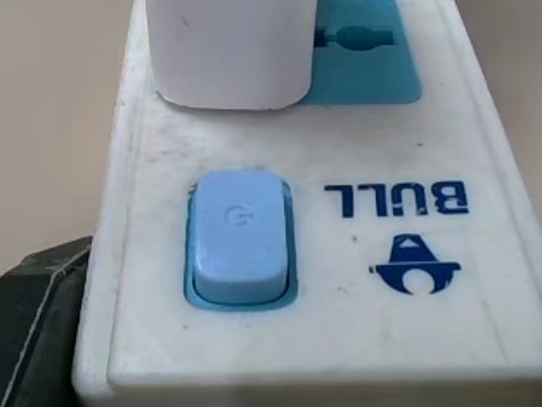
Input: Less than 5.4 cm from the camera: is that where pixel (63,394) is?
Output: no
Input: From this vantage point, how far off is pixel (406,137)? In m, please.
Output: 0.090 m
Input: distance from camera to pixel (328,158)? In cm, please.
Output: 8.8 cm
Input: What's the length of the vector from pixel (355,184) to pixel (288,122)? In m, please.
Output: 0.013 m
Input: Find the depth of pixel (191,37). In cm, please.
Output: 8.6 cm
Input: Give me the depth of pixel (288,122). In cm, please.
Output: 9.2 cm
